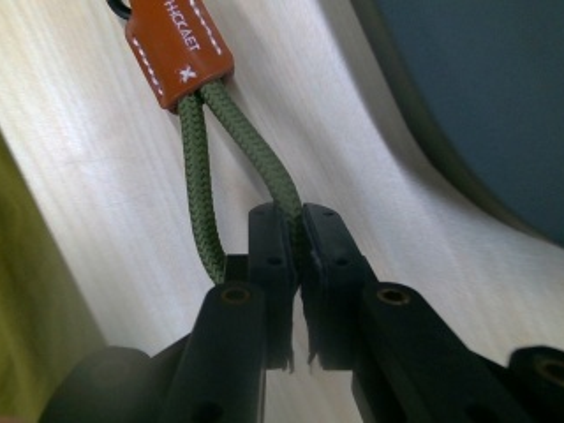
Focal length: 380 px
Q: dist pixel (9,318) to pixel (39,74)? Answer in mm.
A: 123 mm
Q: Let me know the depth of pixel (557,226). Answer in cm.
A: 12.0 cm
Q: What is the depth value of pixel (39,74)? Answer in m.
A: 0.131 m
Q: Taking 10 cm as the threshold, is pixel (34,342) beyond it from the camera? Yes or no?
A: Yes
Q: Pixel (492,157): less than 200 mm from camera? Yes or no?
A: Yes
